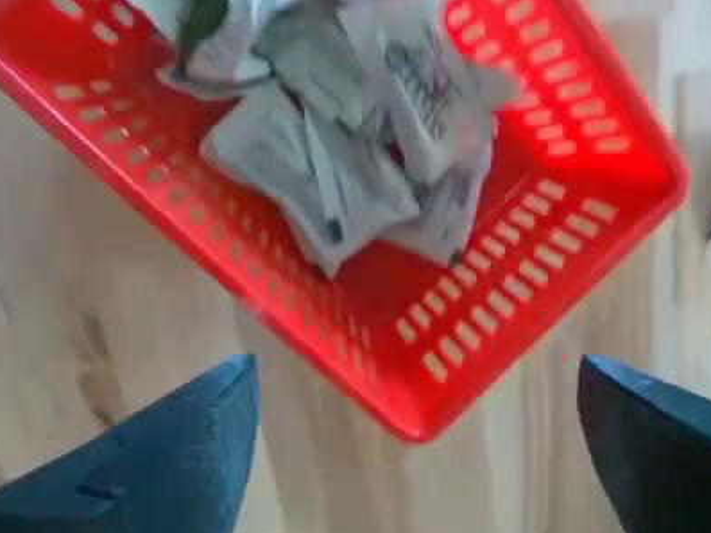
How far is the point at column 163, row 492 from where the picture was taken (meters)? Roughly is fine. 0.07 m.
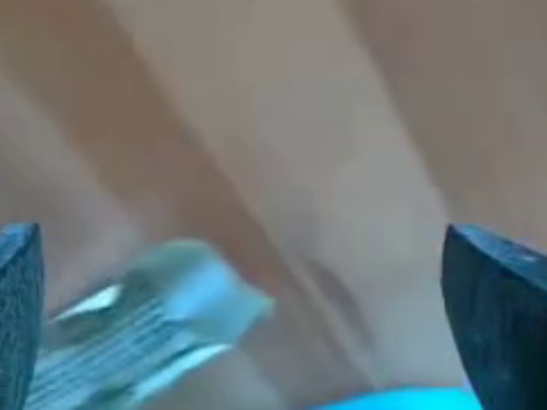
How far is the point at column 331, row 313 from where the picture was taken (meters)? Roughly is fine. 0.14 m.
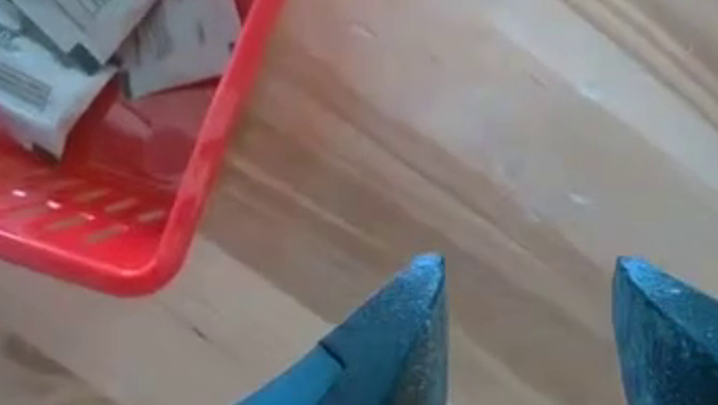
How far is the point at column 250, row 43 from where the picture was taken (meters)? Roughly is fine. 0.13 m.
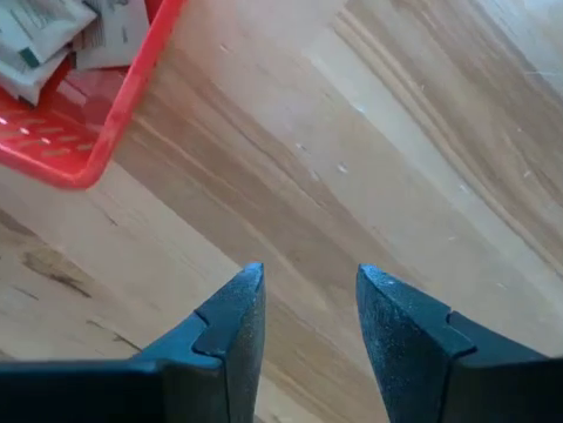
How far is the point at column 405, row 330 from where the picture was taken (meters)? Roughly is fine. 0.07 m.
